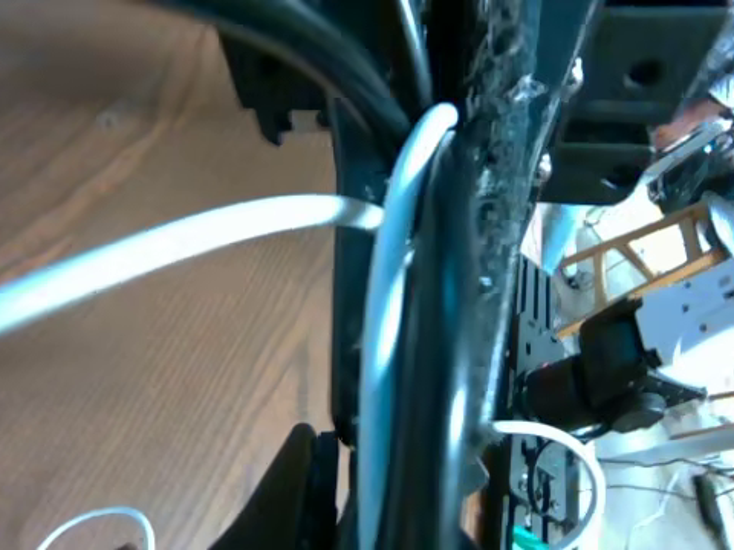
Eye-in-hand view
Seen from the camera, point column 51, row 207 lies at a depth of 0.328m.
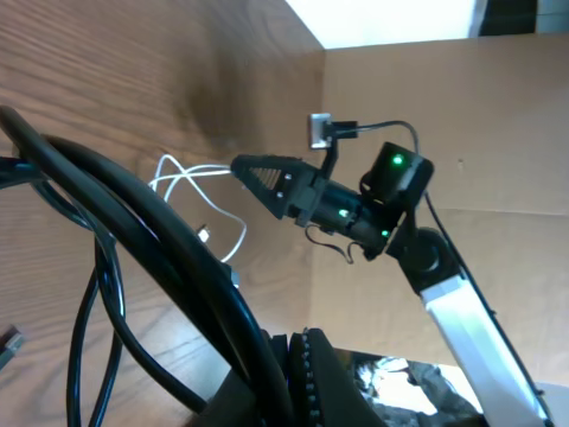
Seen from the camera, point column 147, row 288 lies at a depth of 0.461m.
